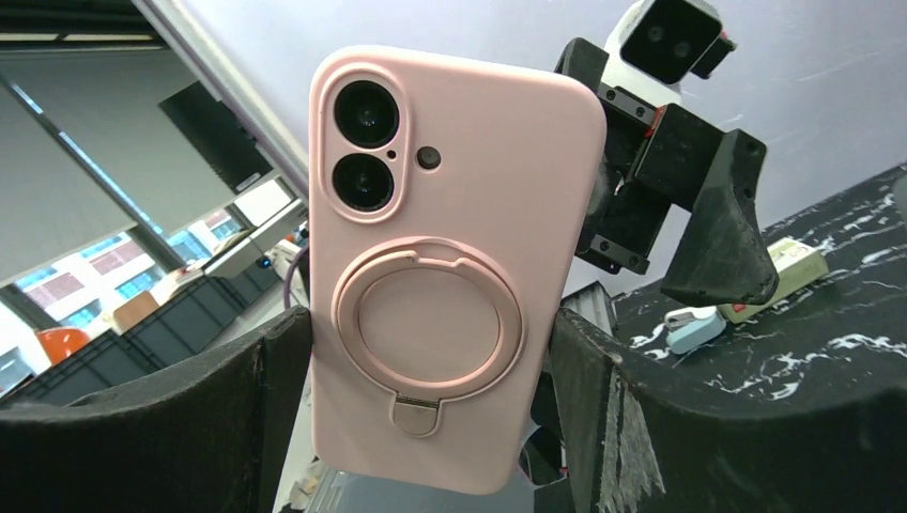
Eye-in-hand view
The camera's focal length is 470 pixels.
narrower than 4 in, the pink phone at (458, 141)?
Answer: Yes
What is the depth value of the pink phone at (458, 141), in inches? Digits only.
Answer: 4.5
